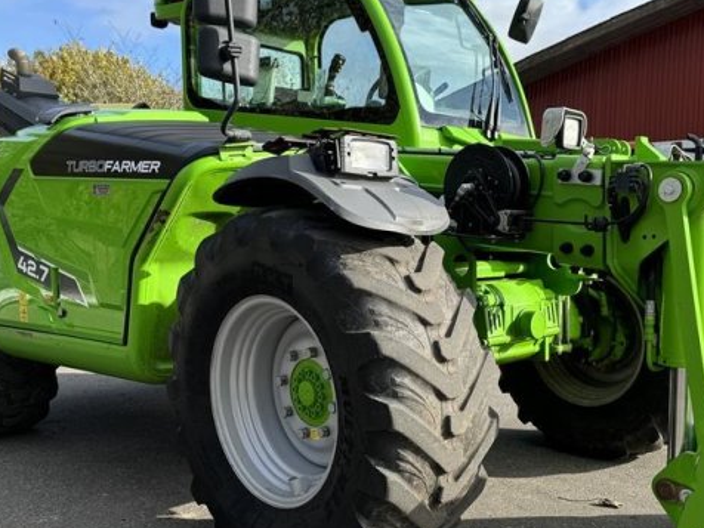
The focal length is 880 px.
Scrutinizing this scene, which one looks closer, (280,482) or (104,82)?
(280,482)

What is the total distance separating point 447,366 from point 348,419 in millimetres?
355

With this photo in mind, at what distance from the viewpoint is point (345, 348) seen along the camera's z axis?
273 cm

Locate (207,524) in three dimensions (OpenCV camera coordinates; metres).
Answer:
(-0.59, 1.08, 3.69)

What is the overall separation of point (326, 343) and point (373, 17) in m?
1.72

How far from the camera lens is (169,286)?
3788 millimetres

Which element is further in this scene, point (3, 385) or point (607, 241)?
point (3, 385)

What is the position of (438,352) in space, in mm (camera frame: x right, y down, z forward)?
(269, 276, 2725)

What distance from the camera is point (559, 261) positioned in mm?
3449

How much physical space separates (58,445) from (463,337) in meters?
3.10

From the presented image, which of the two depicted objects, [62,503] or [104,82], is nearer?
[62,503]

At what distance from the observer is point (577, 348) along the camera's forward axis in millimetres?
4137

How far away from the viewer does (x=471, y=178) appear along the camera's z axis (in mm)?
3513

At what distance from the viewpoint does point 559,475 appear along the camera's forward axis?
425 centimetres

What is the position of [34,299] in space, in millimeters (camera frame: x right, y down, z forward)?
(-1502, 174, 4385)

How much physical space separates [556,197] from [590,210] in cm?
18

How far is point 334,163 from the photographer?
9.78ft

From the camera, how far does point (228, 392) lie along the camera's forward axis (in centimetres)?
335

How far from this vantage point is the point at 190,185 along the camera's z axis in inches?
141

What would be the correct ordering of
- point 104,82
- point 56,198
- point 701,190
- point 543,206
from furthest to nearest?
point 104,82 > point 56,198 > point 543,206 > point 701,190

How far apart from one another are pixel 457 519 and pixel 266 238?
1113 millimetres

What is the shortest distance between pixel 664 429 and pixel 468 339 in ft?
6.19

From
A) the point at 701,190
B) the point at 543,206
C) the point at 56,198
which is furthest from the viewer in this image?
the point at 56,198
